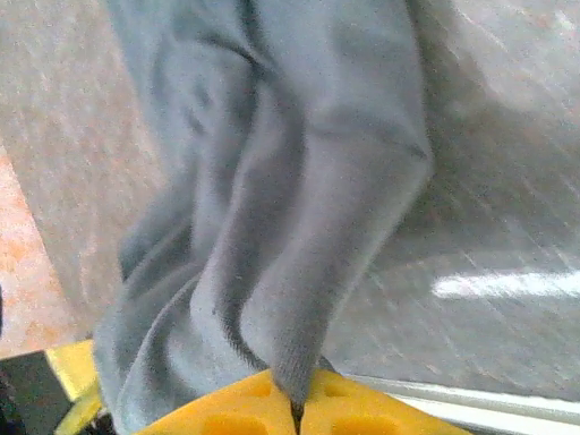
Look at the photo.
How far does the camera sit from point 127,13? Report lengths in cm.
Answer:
29.4 cm
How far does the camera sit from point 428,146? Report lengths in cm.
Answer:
16.7 cm
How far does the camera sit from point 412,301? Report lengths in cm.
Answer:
21.0 cm
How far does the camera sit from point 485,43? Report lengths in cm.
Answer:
15.4 cm
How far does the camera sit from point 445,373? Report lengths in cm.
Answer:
20.9 cm
